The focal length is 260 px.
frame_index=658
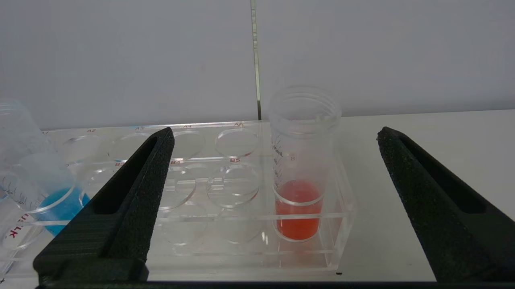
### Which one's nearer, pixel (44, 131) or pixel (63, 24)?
Should be pixel (63, 24).

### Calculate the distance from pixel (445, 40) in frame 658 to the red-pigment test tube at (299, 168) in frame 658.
Just about 0.249 m.

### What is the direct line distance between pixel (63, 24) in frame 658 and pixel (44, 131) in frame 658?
My estimate is 0.155 m.

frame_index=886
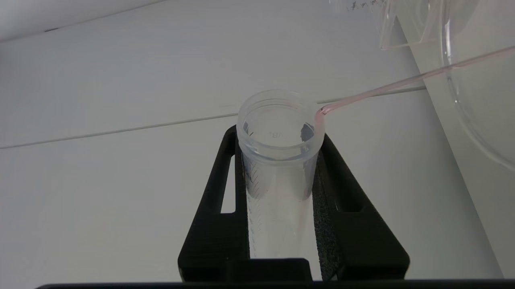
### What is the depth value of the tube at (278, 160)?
Estimated at 0.097 m.

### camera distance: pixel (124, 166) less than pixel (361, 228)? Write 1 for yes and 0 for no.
0

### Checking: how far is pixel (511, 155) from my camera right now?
I'd say 0.236 m.

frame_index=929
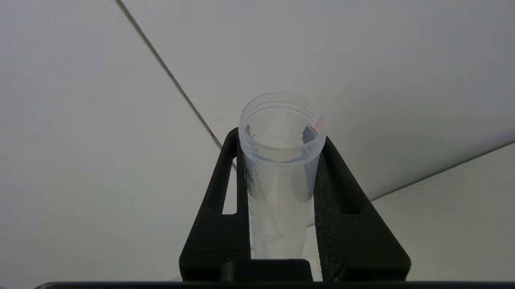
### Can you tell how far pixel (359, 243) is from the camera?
Roughly 0.067 m.

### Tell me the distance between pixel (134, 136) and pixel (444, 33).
Around 0.351 m, point to point.

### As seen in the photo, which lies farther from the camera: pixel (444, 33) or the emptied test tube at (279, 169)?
That would be pixel (444, 33).

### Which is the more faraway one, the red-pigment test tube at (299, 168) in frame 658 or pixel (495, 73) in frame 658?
It's pixel (495, 73) in frame 658.

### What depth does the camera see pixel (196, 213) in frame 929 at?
Around 0.362 m.

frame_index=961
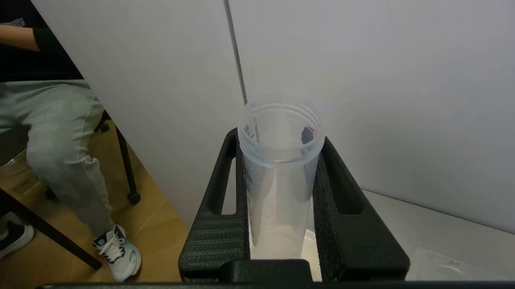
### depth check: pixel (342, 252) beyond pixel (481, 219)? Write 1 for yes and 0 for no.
0

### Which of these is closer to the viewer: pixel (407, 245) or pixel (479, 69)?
Pretty sure it's pixel (479, 69).

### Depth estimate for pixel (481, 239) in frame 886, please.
It's about 0.265 m away.

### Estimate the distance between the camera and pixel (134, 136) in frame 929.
0.291 m or so.

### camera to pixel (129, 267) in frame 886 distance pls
Around 0.360 m.

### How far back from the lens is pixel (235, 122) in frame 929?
I'd estimate 0.295 m.

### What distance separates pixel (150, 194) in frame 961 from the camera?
Around 1.436 m.

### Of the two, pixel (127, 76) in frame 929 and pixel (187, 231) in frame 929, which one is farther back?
Pixel (187, 231) in frame 929, I'd say.

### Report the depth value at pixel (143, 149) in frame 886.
Estimated at 0.439 m.

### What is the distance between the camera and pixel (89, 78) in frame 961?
It's about 0.570 m away.

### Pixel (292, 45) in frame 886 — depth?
Depth: 0.456 m.

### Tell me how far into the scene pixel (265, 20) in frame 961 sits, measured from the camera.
0.264 m or so.

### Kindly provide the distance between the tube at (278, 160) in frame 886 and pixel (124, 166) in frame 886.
approx 0.409 m

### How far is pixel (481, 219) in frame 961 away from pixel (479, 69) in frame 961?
About 0.199 m apart.

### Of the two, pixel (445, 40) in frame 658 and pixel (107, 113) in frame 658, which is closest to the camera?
Pixel (445, 40) in frame 658 is nearer the lens.

